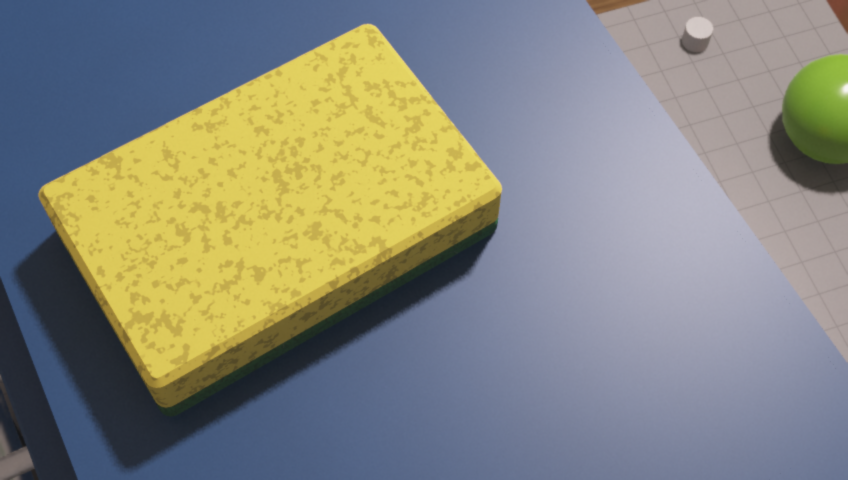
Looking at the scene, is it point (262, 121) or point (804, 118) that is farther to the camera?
point (804, 118)

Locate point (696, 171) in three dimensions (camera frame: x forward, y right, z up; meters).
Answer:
(0.387, 0.085, 0.021)

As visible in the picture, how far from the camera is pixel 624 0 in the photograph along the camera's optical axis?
6.360 feet

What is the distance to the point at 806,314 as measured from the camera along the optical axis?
36.3 centimetres

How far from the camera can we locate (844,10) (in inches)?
75.82

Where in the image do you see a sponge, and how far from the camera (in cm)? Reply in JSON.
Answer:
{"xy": [271, 214], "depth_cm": 35.0}

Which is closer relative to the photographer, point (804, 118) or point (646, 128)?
point (646, 128)

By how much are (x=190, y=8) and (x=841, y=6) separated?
5.592 ft

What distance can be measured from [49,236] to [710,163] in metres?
0.55

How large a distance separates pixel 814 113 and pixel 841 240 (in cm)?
8.5

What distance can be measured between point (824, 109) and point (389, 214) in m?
0.51

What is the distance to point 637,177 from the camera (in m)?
0.39

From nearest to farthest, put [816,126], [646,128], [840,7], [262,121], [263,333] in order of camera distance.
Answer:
[263,333] < [262,121] < [646,128] < [816,126] < [840,7]

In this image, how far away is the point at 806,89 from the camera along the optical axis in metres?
0.79

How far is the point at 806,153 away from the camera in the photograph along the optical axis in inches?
31.96

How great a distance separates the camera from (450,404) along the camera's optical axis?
349 millimetres

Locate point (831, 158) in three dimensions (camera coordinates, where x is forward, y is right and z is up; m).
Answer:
(0.799, 0.264, 0.053)

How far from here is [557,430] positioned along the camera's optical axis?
346 millimetres
